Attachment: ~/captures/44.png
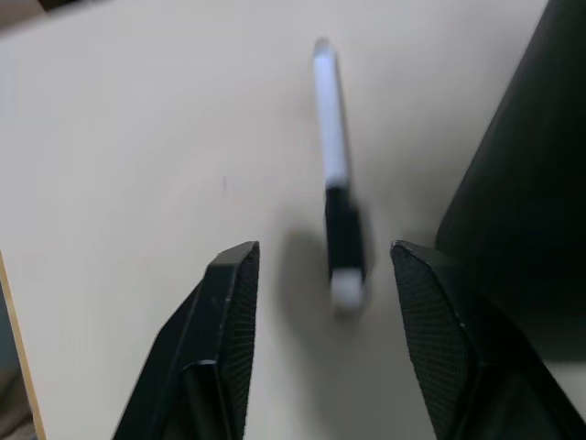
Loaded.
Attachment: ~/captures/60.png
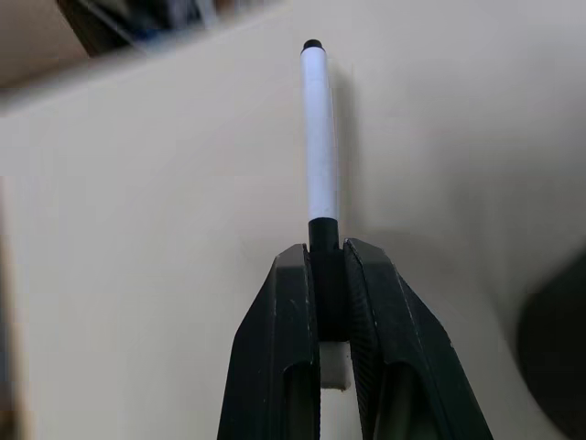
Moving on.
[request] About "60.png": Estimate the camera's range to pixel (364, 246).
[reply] 0.086 m.
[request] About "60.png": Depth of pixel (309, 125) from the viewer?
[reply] 0.110 m.
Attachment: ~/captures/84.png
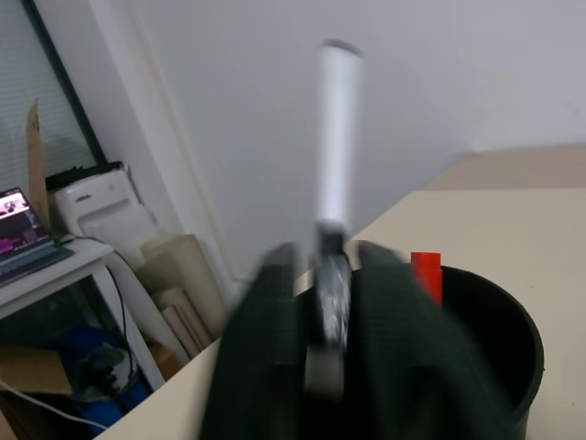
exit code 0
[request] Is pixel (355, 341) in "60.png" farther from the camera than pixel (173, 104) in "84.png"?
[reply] No.
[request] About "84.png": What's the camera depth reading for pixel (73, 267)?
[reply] 0.929 m.
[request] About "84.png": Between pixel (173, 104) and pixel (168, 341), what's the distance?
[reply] 0.807 m.
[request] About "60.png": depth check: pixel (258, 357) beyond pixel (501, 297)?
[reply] No.
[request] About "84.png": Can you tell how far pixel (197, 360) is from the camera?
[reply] 0.339 m.
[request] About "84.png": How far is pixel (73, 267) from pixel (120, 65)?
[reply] 0.656 m.
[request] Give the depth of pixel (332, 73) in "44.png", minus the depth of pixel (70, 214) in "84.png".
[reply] -1.152 m.
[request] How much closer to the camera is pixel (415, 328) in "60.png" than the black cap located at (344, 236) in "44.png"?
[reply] 0.054 m.
